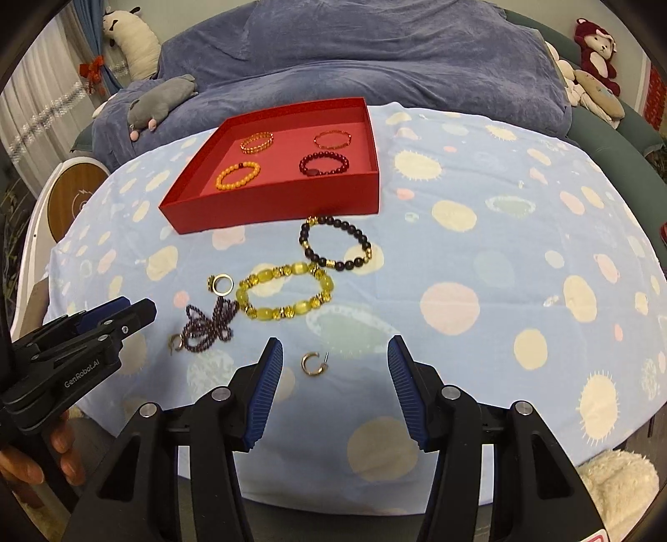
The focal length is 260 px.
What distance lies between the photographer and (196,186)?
303 mm

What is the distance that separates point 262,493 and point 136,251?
0.325 metres

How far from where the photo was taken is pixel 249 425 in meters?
0.068

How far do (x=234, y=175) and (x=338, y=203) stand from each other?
0.619 feet

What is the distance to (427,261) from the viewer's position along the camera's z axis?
212mm

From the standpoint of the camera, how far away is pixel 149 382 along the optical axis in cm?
17.8

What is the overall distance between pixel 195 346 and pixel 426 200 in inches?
10.40

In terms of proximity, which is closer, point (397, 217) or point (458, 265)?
point (458, 265)

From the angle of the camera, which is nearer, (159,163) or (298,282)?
(298,282)

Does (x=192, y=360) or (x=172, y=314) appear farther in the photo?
(x=172, y=314)

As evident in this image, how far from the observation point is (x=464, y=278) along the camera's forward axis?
19.8cm

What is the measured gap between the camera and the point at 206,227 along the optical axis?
10.45 inches

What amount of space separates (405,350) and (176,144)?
0.664m

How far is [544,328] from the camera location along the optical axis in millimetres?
161

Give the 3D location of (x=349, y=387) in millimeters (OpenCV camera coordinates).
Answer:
(10, 73, 165)

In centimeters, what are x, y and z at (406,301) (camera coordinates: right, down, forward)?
(5.5, 1.6, 19.4)

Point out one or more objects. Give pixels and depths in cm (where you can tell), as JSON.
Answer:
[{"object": "red box", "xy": [271, 208], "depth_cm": 24.3}, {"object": "ring", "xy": [213, 285]}, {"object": "dark bead bracelet", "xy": [354, 234]}, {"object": "yellow bracelet", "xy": [262, 312]}, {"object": "tangled garnet strand", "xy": [212, 323]}]

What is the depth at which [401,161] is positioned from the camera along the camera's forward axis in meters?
0.293
